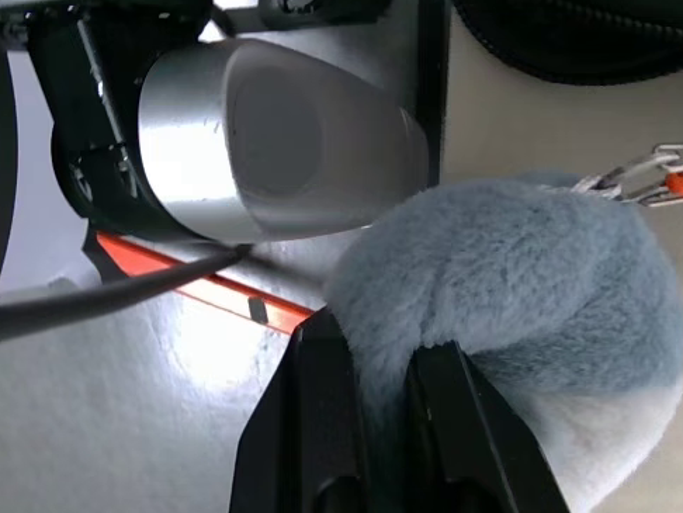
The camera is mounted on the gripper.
In camera coordinates, the grey fluffy ball at column 527, row 276 has a depth of 8 centimetres.
Judging by eye, the spot at pixel column 155, row 401 is 109 centimetres from the camera.
The spot at pixel column 465, row 18 appears at a camera distance of 15 centimetres.
The distance from the camera to the spot at pixel column 612, row 484 comes out to 10 centimetres.
When the spot at pixel column 166, row 314 and the spot at pixel column 515, row 117 are compared by camera distance, the farther is the spot at pixel column 166, row 314.
The z-distance from the camera to the spot at pixel column 495, row 142 is 15 centimetres.
